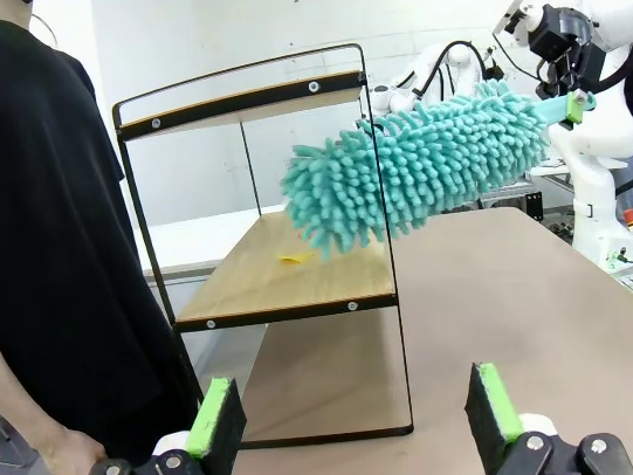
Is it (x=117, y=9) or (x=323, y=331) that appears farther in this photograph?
(x=117, y=9)

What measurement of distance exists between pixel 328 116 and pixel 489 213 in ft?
8.260

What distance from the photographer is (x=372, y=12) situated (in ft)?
10.133

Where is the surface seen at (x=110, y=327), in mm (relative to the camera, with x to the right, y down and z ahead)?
(-261, 111, 485)

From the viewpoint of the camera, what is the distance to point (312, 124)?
3390 mm

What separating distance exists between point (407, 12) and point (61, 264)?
134.05 inches

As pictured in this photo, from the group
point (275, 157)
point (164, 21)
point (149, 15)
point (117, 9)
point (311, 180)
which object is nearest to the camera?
point (311, 180)

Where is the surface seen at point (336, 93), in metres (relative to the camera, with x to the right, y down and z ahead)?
(0.015, -0.108, 0.305)

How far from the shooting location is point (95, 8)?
5.438ft

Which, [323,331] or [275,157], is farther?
[275,157]

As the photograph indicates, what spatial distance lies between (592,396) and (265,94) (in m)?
0.439

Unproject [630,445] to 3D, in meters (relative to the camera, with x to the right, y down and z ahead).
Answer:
(0.295, 0.192, 0.284)

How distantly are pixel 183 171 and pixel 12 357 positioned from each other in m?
2.195

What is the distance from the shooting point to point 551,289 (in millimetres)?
609

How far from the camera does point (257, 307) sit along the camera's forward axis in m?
0.364

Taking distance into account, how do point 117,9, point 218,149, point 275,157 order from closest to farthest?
point 117,9
point 218,149
point 275,157

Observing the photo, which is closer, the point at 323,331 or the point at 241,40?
the point at 323,331

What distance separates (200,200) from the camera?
2637mm

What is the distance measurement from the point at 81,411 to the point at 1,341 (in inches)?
5.38

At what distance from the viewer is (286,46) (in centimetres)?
318.7

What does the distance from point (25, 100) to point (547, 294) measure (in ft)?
2.534

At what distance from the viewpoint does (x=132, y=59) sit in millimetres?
2016

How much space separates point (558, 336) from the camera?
0.486 meters
